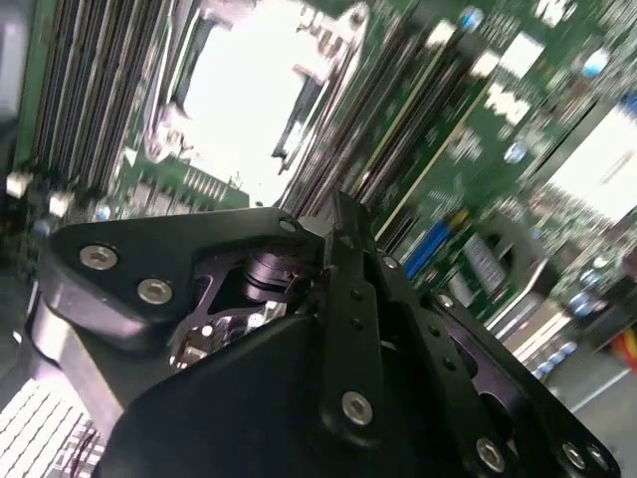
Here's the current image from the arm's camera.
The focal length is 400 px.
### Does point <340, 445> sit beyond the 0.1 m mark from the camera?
no

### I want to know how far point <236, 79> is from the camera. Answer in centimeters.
16.5 cm

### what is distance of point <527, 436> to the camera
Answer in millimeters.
89 mm

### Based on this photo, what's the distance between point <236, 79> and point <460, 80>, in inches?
3.6 in

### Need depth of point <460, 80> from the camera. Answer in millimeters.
160 mm

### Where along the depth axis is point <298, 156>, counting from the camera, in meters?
0.185 m

